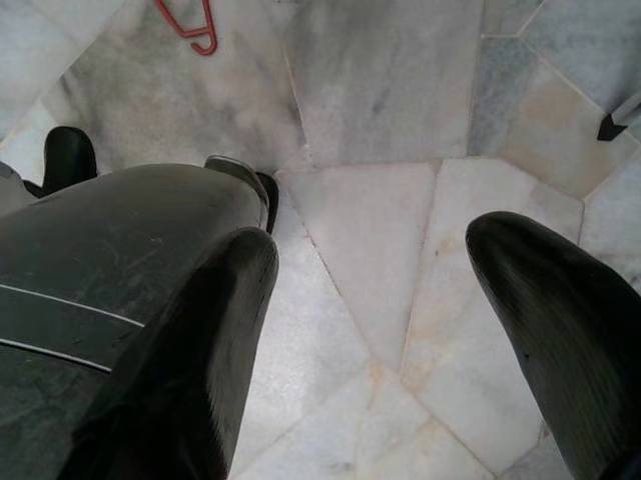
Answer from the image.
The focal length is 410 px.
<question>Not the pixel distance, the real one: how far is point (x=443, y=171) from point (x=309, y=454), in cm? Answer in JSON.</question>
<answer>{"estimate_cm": 51.3}</answer>
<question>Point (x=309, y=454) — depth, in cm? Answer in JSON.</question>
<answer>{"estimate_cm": 68.4}</answer>
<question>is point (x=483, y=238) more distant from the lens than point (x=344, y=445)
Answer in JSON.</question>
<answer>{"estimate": false}</answer>
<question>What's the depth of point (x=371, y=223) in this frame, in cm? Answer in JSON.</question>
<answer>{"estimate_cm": 61.6}</answer>
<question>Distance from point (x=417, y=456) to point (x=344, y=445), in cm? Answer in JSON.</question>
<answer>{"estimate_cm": 12.7}</answer>
